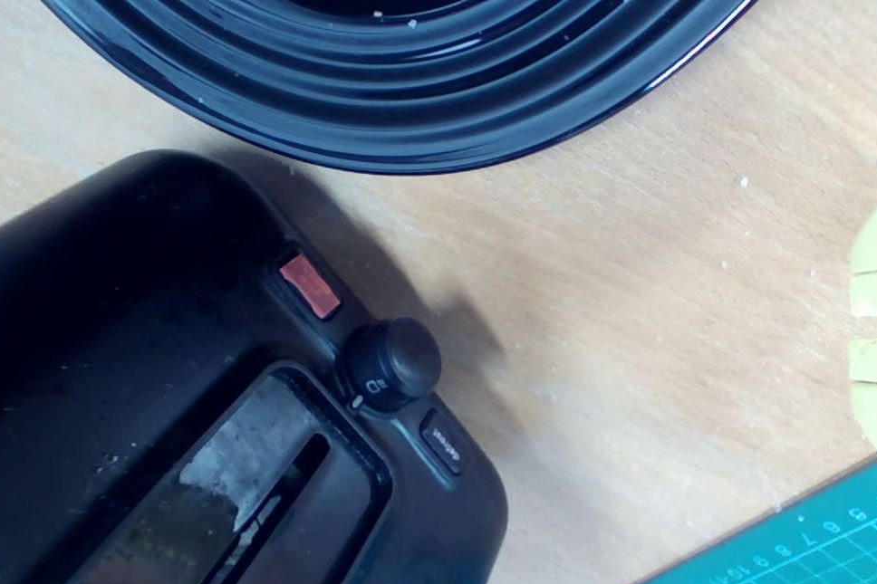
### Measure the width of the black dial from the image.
To grasp the black dial, the gripper must open about 3.8 cm.

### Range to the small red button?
In camera coordinates, the small red button has a depth of 24.4 cm.

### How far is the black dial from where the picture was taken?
The black dial lies at roughly 23.9 cm from the camera.

